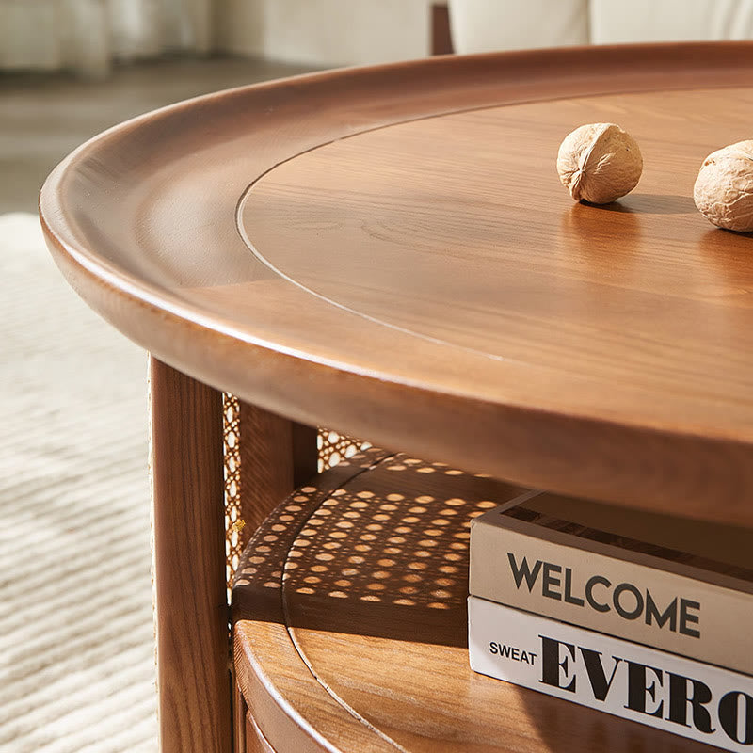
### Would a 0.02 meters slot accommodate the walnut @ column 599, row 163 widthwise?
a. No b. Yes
a

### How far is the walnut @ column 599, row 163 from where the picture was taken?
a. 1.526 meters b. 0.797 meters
b

